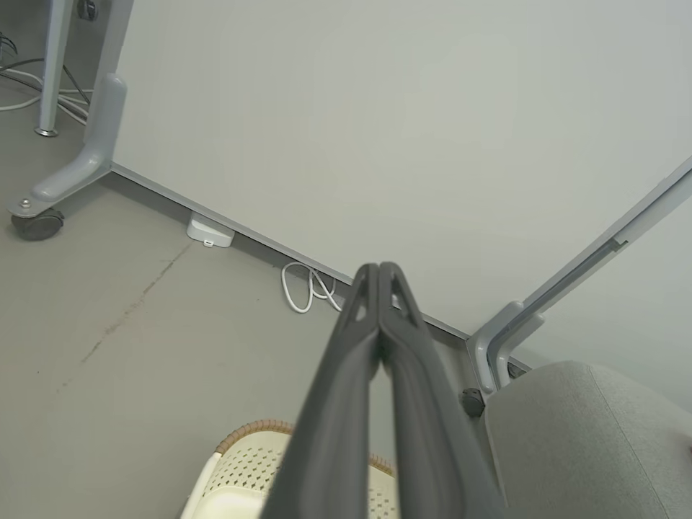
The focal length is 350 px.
- 3D distance between pixel 610,71 and pixel 164,393: 0.882 meters
- estimated depth of pixel 529,381: 0.627 meters
- camera-to-pixel 247,210 distance: 0.766 meters
